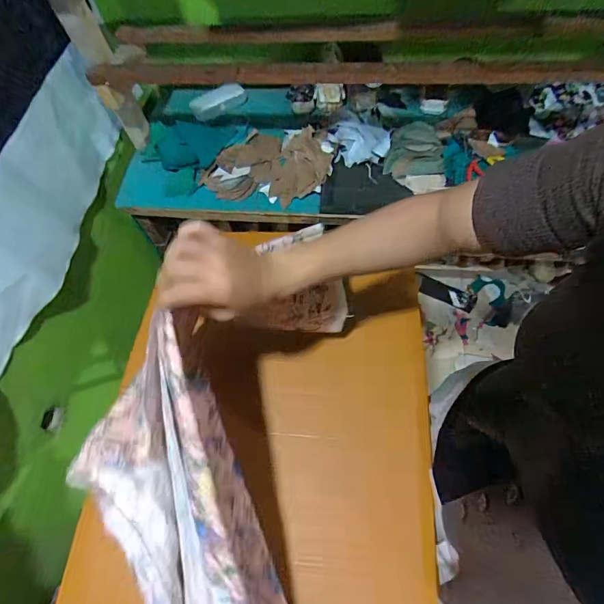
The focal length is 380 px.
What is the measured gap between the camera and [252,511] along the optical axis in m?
0.502

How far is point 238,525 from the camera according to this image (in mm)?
488

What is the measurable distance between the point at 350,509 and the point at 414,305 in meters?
0.957

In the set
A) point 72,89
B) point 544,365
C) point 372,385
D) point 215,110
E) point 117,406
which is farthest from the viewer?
point 215,110

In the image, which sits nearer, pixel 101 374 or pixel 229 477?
pixel 229 477

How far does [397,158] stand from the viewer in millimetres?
876

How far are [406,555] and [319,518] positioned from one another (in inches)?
4.66

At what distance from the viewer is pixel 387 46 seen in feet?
2.789

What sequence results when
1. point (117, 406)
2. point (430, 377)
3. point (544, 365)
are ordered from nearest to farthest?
point (544, 365), point (117, 406), point (430, 377)

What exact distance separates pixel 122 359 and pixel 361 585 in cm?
86.3

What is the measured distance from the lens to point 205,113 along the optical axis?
103.9 cm

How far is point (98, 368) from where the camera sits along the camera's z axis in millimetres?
1026

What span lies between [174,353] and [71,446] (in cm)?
75.9

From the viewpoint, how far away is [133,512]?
0.396 m

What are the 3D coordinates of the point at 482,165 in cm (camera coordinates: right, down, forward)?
(40.9, -31.0, 86.6)

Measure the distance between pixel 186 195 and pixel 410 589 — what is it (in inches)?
34.06

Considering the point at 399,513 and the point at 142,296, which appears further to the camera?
the point at 142,296

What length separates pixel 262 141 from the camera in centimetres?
97.3

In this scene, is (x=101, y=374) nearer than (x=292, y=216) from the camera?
No

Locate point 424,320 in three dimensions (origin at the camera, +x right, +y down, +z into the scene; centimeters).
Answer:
(43.1, 6.4, 134.4)

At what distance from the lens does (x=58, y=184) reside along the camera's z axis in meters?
0.818

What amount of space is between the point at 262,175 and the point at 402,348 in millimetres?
554

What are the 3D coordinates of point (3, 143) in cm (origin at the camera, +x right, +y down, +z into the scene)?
(-53.5, -28.4, 68.6)
